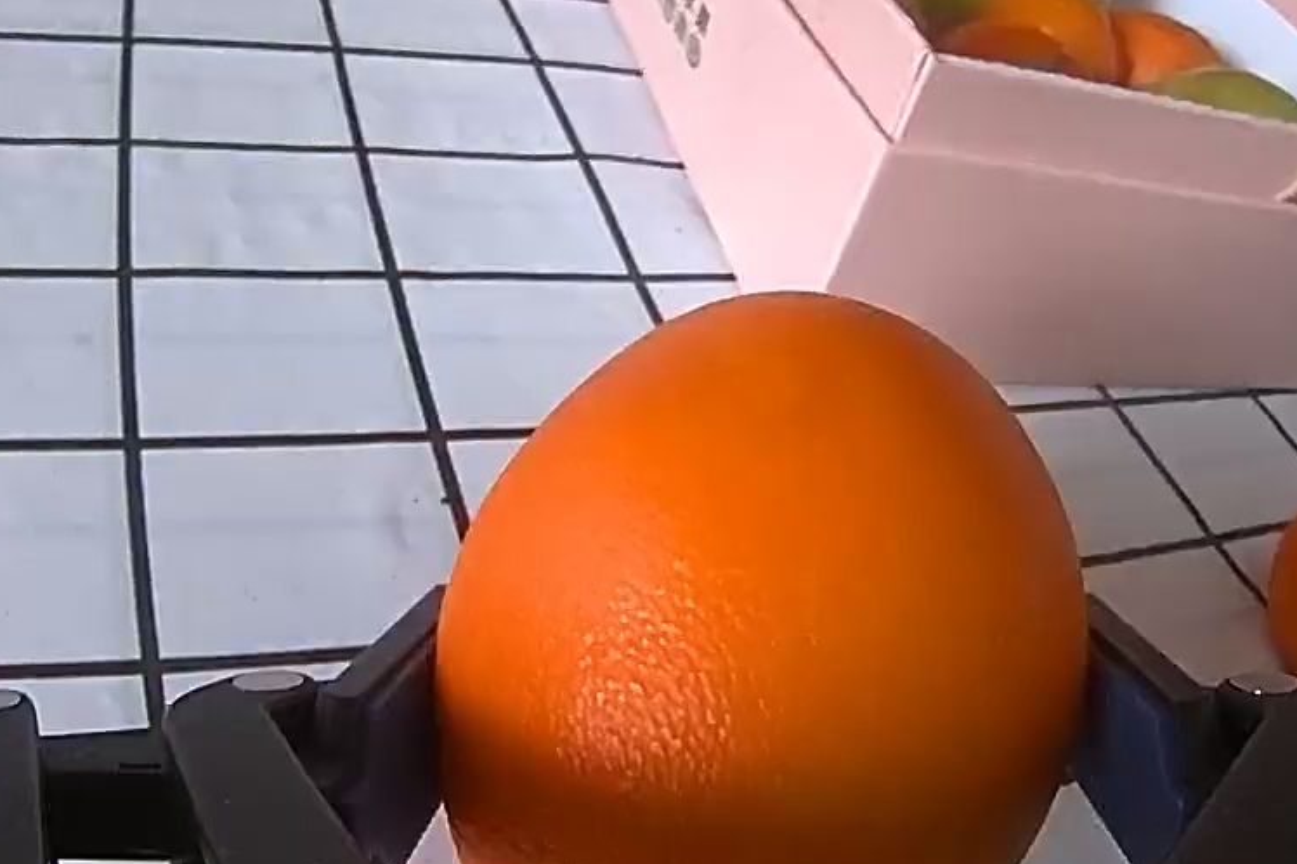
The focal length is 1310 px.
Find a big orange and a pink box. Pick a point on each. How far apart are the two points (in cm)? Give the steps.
Big orange: pixel (760, 642), depth ~ 10.4 cm
Pink box: pixel (1107, 226), depth ~ 23.7 cm
Offset across the image ~ 7.8 cm
Depth offset = 23.7 - 10.4 = 13.3 cm
Distance = sqrt(offset across the image**2 + depth offset**2) = sqrt(7.8**2 + 13.3**2) = 15.4 cm
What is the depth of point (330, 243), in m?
0.23
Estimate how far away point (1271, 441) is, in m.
0.28
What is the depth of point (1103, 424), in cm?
26.3
